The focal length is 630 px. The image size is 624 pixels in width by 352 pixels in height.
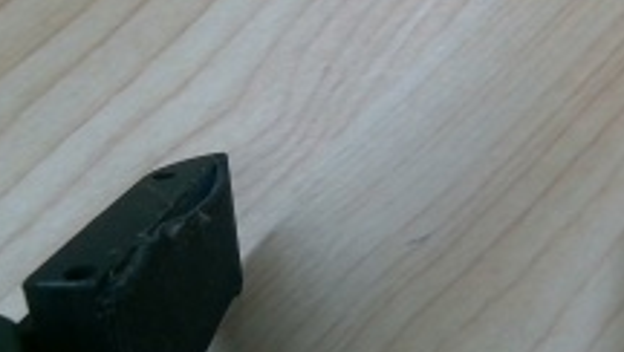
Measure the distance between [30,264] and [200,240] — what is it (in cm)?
4.4

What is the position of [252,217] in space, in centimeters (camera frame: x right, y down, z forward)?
(-1.0, 0.7, 11.1)

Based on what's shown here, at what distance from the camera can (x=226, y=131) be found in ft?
0.388

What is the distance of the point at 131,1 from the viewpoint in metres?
0.133

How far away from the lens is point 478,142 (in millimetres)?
109

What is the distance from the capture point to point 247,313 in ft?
0.341

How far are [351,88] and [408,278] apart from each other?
0.124ft

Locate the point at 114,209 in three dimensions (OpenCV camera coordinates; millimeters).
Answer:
(-24, 4, 84)

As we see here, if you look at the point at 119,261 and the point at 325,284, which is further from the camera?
the point at 325,284

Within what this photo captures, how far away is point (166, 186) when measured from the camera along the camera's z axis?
3.50 inches

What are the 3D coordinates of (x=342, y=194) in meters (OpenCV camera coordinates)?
(0.006, 0.003, 0.109)

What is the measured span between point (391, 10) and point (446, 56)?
15 millimetres

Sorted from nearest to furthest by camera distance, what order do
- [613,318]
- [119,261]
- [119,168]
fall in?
[119,261]
[613,318]
[119,168]

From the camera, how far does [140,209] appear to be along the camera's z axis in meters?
0.083

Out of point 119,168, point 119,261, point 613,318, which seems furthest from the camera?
point 119,168

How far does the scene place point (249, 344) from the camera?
0.102 meters

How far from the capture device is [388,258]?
0.103 meters

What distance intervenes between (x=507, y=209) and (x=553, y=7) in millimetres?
44

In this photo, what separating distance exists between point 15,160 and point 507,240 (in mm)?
88

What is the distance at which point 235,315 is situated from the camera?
104 mm

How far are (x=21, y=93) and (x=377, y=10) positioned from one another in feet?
0.224

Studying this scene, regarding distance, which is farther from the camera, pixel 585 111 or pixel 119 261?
pixel 585 111
